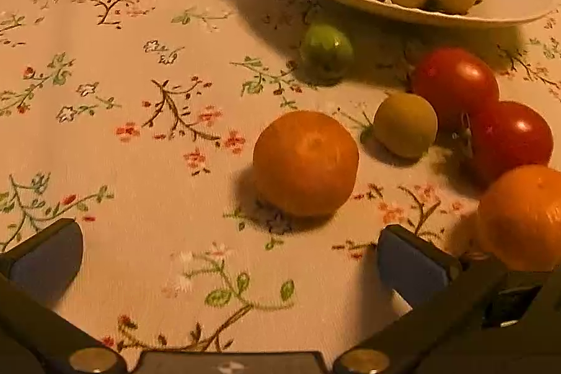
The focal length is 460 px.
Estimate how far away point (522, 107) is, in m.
0.157
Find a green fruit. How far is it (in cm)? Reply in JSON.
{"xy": [404, 124], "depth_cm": 17.5}
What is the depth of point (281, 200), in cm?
15.0
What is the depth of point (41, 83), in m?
0.217
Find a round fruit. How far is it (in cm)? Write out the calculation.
Location: (304, 161)
Endpoints: (305, 110), (305, 216)
Size in pixels = 216 - 110 = 106 px
Real size ≈ 3.6 cm
Depth = focal length · real size / size in pixels = 460 · 3.6 / 106 = 15.6 cm
